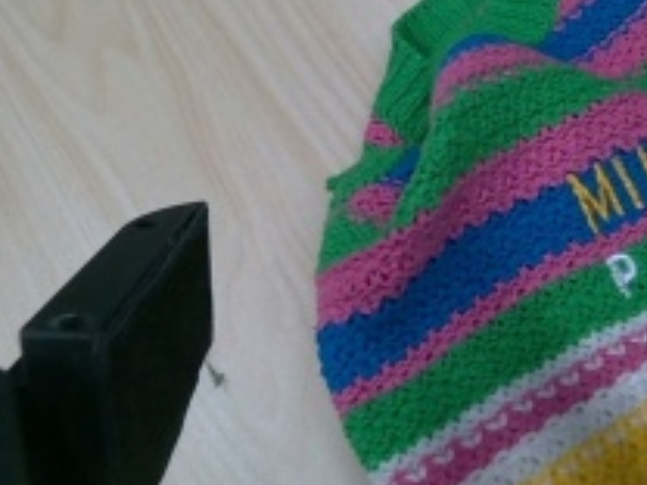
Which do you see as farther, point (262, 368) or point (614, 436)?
point (262, 368)

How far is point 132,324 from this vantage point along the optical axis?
0.07 metres

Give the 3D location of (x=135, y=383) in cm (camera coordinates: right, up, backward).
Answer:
(-2.0, -1.5, -7.5)

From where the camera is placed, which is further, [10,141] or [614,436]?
[10,141]

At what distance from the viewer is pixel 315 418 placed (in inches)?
7.66

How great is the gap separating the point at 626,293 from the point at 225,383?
0.12 m

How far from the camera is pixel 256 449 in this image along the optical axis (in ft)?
0.65

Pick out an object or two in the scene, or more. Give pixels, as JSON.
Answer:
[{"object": "sweater", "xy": [580, 244]}]

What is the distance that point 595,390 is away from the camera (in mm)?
156

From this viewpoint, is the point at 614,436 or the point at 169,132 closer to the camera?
the point at 614,436

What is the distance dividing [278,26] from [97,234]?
9.4 centimetres

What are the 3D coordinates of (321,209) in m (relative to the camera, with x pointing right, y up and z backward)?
(0.000, 0.010, -0.211)

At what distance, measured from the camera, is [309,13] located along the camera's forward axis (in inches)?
9.12

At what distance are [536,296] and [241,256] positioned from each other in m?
0.09

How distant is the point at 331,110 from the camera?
0.22m

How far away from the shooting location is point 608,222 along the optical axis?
0.16 m

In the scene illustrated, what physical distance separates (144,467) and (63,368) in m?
0.02

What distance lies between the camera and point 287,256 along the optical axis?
0.21 metres
